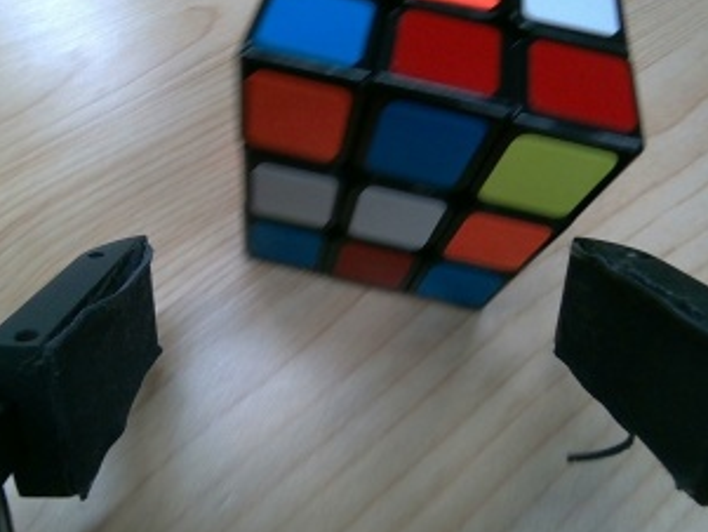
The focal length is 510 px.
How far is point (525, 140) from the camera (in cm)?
7.5
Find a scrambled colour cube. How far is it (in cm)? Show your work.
Position in the image: (436, 140)
Edge pixels: (245, 141), (640, 141)
Apparent size = 640 - 245 = 395 px
Actual size: about 6.0 cm
Distance from the camera = focal length * actual size / apparent size = 510 * 6.0 / 395 = 7.7 cm
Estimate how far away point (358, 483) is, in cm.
9.7
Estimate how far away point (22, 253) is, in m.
0.114
